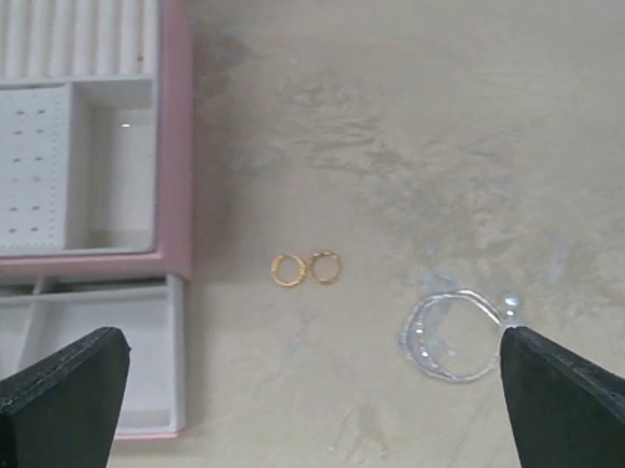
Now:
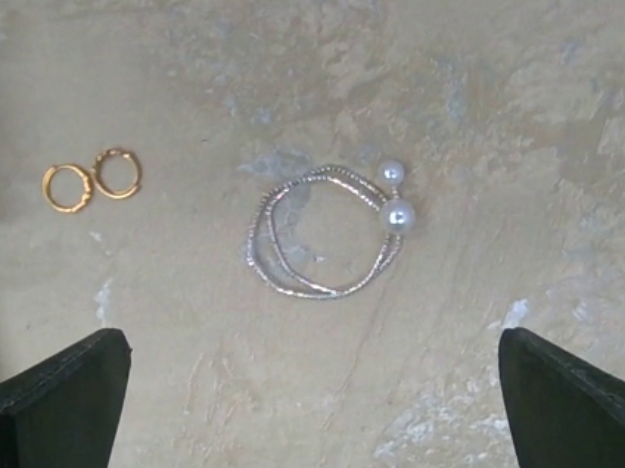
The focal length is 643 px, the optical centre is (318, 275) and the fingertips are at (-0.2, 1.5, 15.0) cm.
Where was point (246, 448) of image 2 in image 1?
out of view
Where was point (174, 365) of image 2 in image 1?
[331, 410]
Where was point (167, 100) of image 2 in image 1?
[367, 228]
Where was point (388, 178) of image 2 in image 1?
[508, 305]
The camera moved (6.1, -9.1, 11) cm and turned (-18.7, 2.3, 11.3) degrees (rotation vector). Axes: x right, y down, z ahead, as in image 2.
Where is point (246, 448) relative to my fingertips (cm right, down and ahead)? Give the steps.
Match in image 1: out of view, so can't triangulate
Depth ~ 30.2 cm
Right of the camera = (x - centre x) * depth / focal length = (246 - 318) * 30.2 / 643 = -3.4 cm
Down from the camera = (y - centre y) * depth / focal length = (448 - 275) * 30.2 / 643 = 8.1 cm
Offset = (right, down, depth) - fingertips = (-3.4, 8.1, 30.2) - (-0.2, 1.5, 15.0) = (-3.2, 6.6, 15.2) cm
Between the fingers? no
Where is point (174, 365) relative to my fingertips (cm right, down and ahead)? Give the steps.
Match in image 1: (331, 410)
Lens distortion: small
With the camera's turn undone = (331, 410) rotated by (18.7, -2.3, -11.3) degrees = (310, 197)
Shift in y = 197 - 365 = -168 px
Pixels from centre = 197 - 275 = -78 px
Depth = (focal length * move down - pixels from centre * move ahead) / shift = (643 * (-9.1) - (-78) * 11) / (-168) = (-5851.3 - (-858)) / (-168) = -4993.3 / (-168) = 29.7 cm
Right of the camera = (x - centre x) * depth / focal length = (174 - 318) * 29.7 / 643 = -6.7 cm
Down from the camera = (y - centre y) * depth / focal length = (365 - 275) * 29.7 / 643 = 4.2 cm
Offset = (right, down, depth) - fingertips = (-6.7, 4.2, 29.7) - (-0.2, 1.5, 15.0) = (-6.5, 2.7, 14.7) cm
Between the fingers? no
